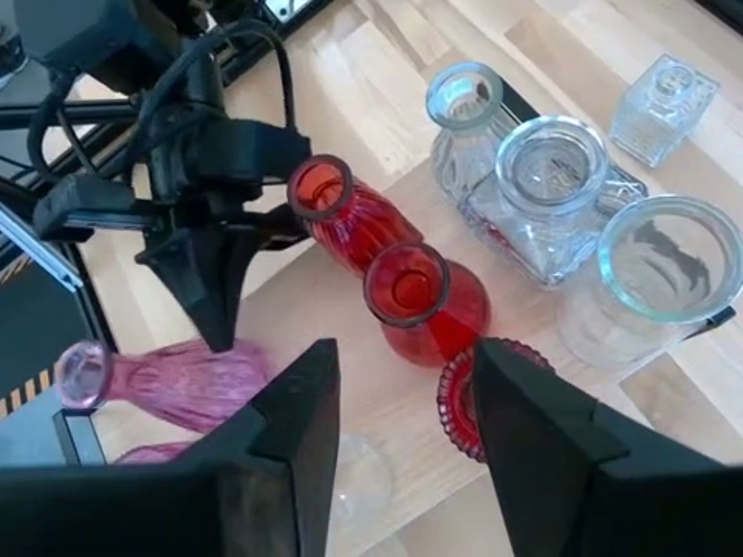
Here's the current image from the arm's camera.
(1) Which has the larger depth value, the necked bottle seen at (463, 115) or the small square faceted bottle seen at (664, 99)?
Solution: The small square faceted bottle.
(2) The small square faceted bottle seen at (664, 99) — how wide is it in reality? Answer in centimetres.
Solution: Best guess: 6.2 cm.
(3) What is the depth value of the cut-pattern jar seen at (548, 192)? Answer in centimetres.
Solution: Around 21.9 cm.
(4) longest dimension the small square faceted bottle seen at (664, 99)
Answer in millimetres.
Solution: It comes to about 87 mm.
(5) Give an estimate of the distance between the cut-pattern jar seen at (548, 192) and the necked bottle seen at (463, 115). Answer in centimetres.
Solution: The distance is about 6.0 cm.
